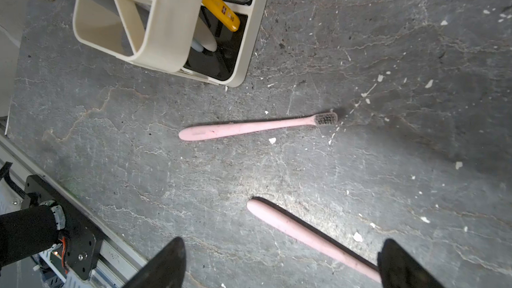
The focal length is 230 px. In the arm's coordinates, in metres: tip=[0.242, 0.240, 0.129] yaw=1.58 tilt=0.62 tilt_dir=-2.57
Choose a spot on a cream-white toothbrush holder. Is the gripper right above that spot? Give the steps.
Cream-white toothbrush holder: at (171, 7)
Going straight down, the gripper lands at: (334, 185)
Gap right in the image ≈ -0.082 m
Gap up in the image ≈ 0.118 m
Image right, in the arm's axes = (cos(yaw), sin(yaw)) = (cos(1.58), sin(1.58)) = (-0.009, 1.000)
Image up, in the arm's axes = (-sin(yaw), cos(yaw)) = (-1.000, -0.009)
Move = gap right × image right + gap up × image up = -0.082 × (-0.009, 1.000) + 0.118 × (-1.000, -0.009) = (-0.117, -0.083) m
New position = tip + move = (0.242, 0.240) + (-0.117, -0.083) = (0.125, 0.157) m
Length of the move = √((-0.117)² + (-0.083)²) = 0.143 m
Lined up (within 0.02 m)? 0.143 ≥ 0.02, so no
